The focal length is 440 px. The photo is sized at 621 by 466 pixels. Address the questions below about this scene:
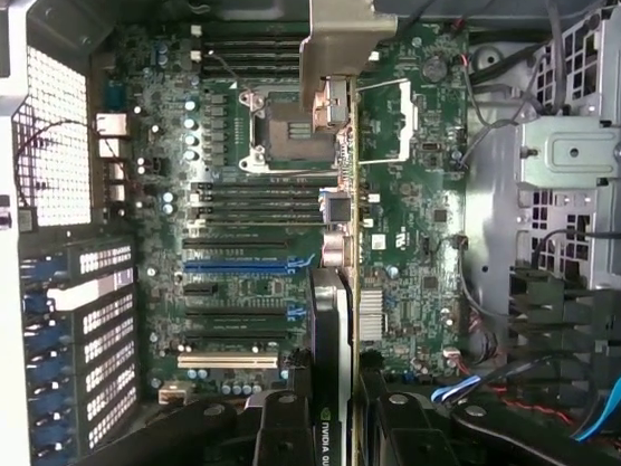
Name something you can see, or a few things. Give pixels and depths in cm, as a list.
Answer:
- green motherboard (422, 243): 38.0 cm

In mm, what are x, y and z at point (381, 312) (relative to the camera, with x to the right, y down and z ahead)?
(61, 69, 380)

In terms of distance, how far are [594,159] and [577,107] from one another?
48mm

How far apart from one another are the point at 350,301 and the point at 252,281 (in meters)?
0.252

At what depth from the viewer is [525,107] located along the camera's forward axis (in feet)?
1.268

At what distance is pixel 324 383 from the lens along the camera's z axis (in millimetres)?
134

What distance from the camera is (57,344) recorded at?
27.2 centimetres

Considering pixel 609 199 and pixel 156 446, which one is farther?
pixel 609 199

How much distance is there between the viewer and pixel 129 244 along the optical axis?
0.368 metres

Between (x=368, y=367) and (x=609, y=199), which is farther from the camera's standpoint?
(x=609, y=199)

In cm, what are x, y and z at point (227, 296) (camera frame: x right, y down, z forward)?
(-7.3, 5.6, 38.4)

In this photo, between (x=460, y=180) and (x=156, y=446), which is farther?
(x=460, y=180)

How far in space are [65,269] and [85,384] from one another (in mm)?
81

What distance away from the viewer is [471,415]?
0.330 feet

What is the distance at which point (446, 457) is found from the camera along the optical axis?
0.262ft

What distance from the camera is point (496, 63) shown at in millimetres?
386

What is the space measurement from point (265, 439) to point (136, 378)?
1.104 ft

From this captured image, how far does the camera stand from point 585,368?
1.008ft
